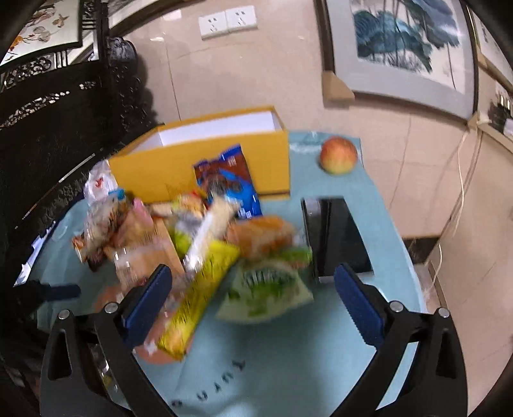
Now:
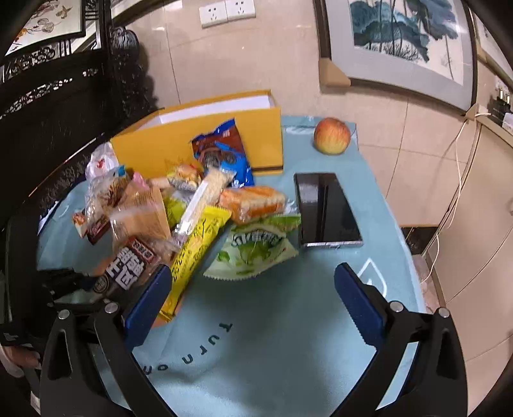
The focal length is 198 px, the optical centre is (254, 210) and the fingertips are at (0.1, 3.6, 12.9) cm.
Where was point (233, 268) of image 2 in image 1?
[244, 308]
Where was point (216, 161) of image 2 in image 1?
[221, 188]
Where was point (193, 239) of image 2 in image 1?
[202, 278]
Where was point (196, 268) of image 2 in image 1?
[206, 308]
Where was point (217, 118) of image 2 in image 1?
[221, 142]
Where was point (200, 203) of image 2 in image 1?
[206, 237]
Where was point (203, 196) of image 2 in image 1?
[210, 229]
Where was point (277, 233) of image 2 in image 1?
[289, 271]
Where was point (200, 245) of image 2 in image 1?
[209, 284]
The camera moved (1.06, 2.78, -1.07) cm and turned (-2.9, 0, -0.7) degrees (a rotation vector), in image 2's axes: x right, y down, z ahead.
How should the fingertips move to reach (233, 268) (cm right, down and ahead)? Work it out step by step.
Same point in image 1: (244, 308)
Lens distortion: too large to triangulate
Estimated depth: about 18.6 cm
Right of the camera: about -2.0 cm
Down from the camera: about 5.6 cm
Offset = (right, down, depth) - fingertips = (-2.0, 5.6, 18.6) - (0.1, 3.6, 12.9) = (-2.1, 2.0, 5.7) cm
Between the fingers? no
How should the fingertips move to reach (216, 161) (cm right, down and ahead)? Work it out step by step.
Same point in image 1: (221, 188)
Lens distortion: too large to triangulate
Estimated depth: about 26.5 cm
Right of the camera: about -5.2 cm
Down from the camera: about -6.8 cm
Offset = (right, down, depth) - fingertips = (-5.2, -6.8, 26.5) - (0.1, 3.6, 12.9) = (-5.3, -10.4, 13.6) cm
Between the fingers? no
